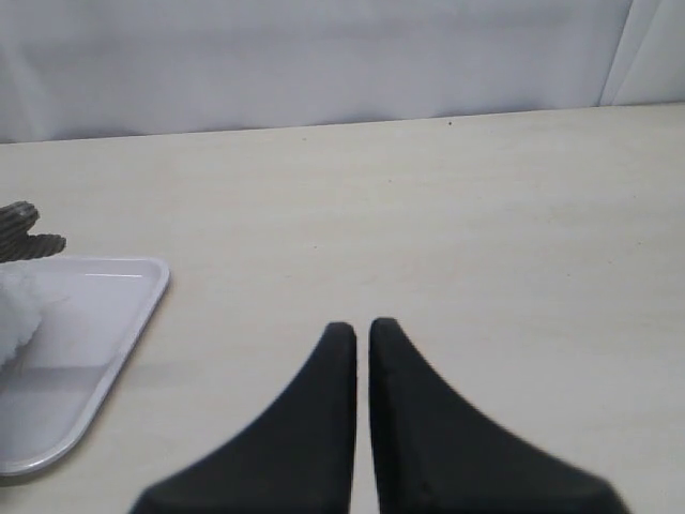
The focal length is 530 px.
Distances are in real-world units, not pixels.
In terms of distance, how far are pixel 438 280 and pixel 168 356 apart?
21.3cm

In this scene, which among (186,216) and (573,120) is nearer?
(186,216)

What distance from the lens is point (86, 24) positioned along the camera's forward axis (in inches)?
24.75

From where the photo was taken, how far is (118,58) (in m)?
0.653

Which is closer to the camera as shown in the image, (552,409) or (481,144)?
(552,409)

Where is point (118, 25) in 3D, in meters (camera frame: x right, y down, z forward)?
(-0.264, -0.249, 0.631)

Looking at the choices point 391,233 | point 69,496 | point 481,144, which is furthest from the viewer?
point 481,144

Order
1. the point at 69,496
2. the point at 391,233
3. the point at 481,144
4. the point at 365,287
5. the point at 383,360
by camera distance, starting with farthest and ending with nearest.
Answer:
the point at 481,144 → the point at 391,233 → the point at 365,287 → the point at 69,496 → the point at 383,360

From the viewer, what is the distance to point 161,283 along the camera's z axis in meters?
0.432

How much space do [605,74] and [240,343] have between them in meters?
0.587

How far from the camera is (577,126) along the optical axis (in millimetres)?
658

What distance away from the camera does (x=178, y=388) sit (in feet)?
1.150

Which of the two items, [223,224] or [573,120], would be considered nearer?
[223,224]

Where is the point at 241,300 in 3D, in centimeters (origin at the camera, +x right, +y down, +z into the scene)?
(-7.9, 5.1, 41.8)

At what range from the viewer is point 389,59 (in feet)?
2.178

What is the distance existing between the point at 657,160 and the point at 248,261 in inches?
17.81

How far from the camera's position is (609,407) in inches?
12.75

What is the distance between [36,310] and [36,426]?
81 mm

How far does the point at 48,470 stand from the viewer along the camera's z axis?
1.007ft

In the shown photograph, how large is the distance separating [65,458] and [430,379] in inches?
12.01

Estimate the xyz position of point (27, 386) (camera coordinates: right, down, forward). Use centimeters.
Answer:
(-21.1, 10.1, 35.8)

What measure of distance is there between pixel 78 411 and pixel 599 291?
1.242ft

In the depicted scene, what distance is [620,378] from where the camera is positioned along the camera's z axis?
0.341m
